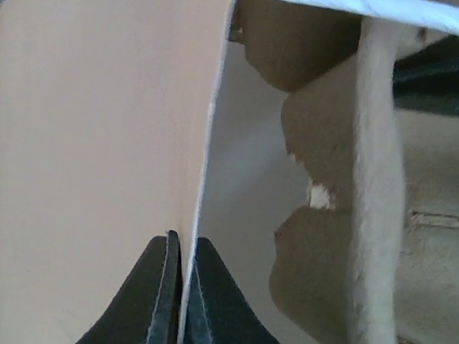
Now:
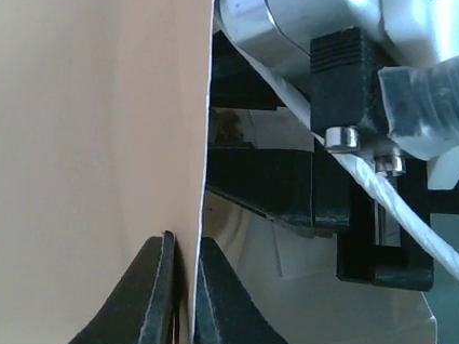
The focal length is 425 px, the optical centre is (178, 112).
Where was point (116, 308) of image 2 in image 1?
on the gripper
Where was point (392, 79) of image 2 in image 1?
moved
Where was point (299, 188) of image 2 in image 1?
moved
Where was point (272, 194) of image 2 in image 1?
moved
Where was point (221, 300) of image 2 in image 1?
on the gripper
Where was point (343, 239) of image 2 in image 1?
on the gripper
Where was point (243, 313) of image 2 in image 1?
on the gripper
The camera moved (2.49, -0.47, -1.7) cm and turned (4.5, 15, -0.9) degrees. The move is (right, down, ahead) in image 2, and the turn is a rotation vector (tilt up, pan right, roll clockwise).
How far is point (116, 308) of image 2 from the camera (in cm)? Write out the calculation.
In image 1: it moves with the camera, so can't triangulate
Depth by eye ≈ 6.0 cm
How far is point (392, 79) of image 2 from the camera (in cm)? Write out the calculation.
In image 1: it moved, so can't triangulate
Depth by eye ≈ 6.5 cm
